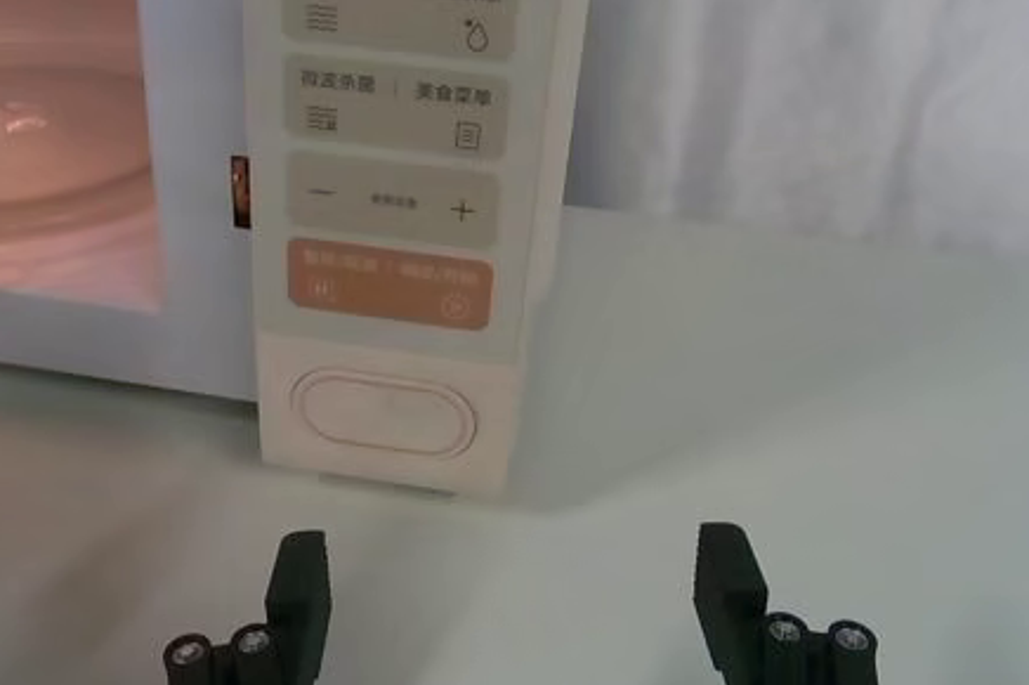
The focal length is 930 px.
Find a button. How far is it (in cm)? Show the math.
Location: (371, 412)
Opposite edges: (294, 400), (474, 426)
Size in the image = √((474 − 294)² + (426 − 400)²) = 182 px
True size ≈ 5.6 cm
Distance from the camera = focal length × true size / size in the image = 930 × 5.6 / 182 = 28.6 cm
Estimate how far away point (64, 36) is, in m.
0.54
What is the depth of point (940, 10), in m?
0.52
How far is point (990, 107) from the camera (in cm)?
53.3
